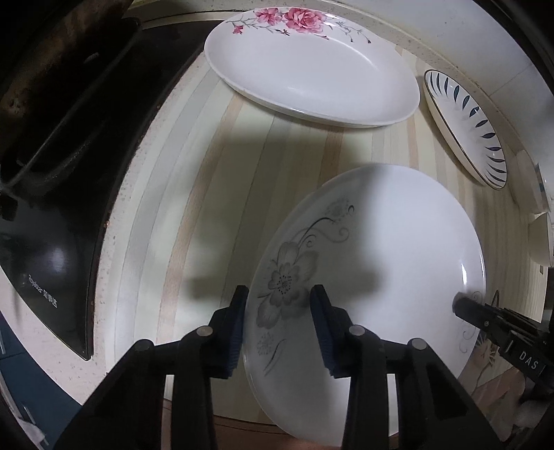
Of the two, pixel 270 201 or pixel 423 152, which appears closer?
pixel 270 201

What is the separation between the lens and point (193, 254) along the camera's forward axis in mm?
141

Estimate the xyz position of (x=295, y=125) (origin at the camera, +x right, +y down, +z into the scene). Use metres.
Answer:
(0.015, -0.090, 0.161)

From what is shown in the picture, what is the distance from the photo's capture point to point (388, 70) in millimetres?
189

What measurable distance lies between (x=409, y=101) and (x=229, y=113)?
7.68 inches

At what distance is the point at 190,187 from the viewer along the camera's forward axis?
5.72 inches

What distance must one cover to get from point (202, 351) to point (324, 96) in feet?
0.71

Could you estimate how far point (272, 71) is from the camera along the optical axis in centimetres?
16.6

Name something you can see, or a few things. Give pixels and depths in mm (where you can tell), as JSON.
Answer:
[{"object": "black induction hob", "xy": [52, 242]}, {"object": "blue-petal plate", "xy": [464, 125]}, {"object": "rose-patterned plate", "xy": [312, 69], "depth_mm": 172}, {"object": "striped cloth", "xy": [208, 208], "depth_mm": 145}]

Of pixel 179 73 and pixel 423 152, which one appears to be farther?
pixel 423 152

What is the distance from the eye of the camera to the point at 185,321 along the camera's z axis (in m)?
0.14

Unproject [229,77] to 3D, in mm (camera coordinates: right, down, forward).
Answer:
(-42, -139, 148)

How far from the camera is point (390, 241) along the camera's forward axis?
0.528ft

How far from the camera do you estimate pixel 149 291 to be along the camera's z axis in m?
0.13

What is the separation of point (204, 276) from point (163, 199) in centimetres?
6.4

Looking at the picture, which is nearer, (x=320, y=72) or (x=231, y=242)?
(x=231, y=242)

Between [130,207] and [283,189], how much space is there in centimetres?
12.1

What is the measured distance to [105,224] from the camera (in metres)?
0.13
